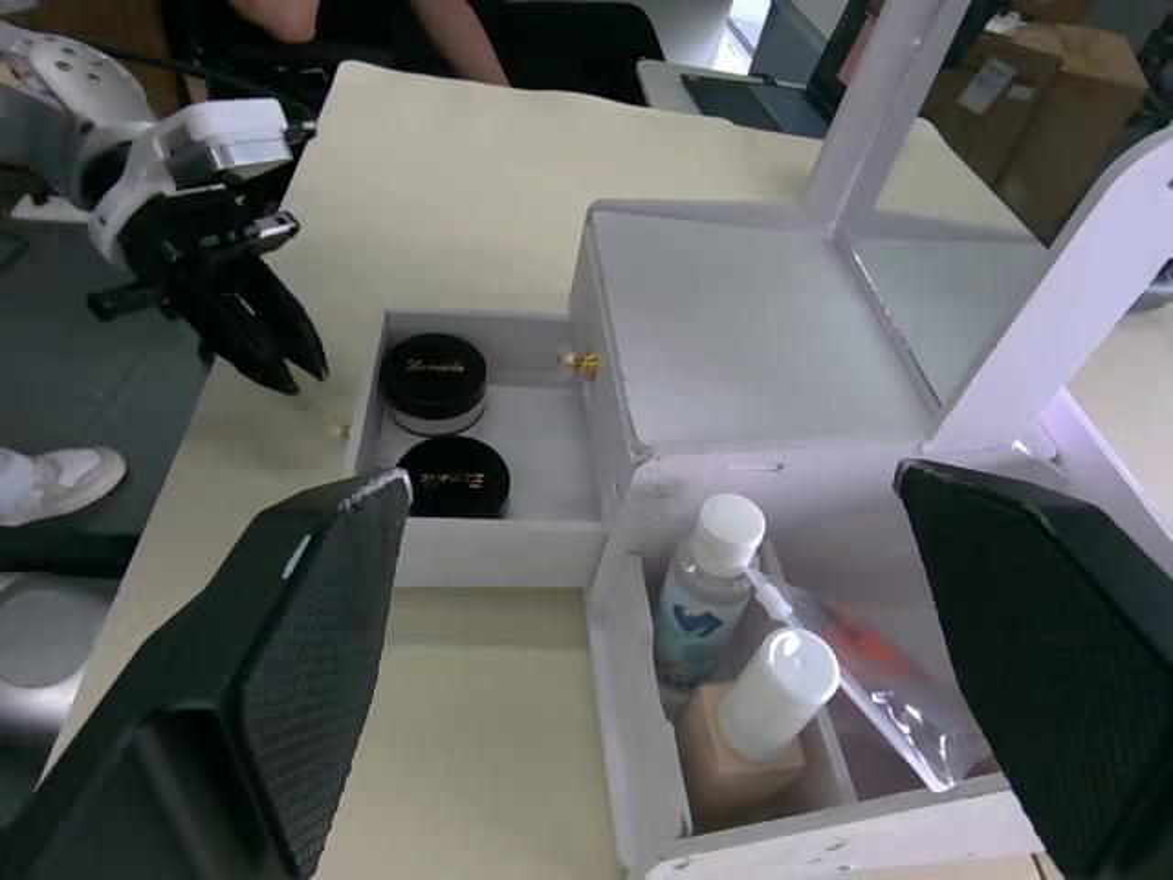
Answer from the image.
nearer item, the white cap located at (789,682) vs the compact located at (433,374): white cap
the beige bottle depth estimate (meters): 0.226
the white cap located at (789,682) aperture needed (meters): 0.023
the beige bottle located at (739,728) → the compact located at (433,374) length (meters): 0.222
